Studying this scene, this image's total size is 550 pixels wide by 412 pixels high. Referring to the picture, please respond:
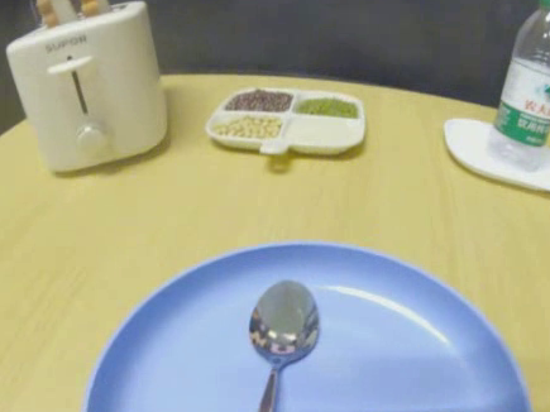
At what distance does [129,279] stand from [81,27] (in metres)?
0.260

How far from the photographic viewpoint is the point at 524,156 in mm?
386

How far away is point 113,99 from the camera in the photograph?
358 millimetres

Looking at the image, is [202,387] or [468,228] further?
[468,228]

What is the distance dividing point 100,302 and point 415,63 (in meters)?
0.597

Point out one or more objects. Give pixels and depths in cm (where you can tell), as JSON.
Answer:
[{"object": "blue plate", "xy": [405, 378], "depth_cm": 19.0}, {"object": "water bottle", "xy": [534, 81]}, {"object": "cream toaster", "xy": [89, 81], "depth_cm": 33.6}]

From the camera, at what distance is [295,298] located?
0.743 ft

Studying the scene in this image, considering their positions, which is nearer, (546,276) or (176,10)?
(546,276)

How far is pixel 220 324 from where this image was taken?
8.63 inches

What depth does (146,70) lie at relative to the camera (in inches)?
14.90

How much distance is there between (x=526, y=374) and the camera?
195mm

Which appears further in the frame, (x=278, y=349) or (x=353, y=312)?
(x=353, y=312)

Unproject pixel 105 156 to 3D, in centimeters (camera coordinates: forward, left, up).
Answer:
(39.3, 16.8, 6.4)

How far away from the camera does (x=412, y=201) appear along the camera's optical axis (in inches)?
13.40

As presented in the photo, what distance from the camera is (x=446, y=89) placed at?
61.6 centimetres

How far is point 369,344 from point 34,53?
379 millimetres

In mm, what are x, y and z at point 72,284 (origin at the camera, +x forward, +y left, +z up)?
(266, 145, -58)

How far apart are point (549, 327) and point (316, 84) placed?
0.503 metres
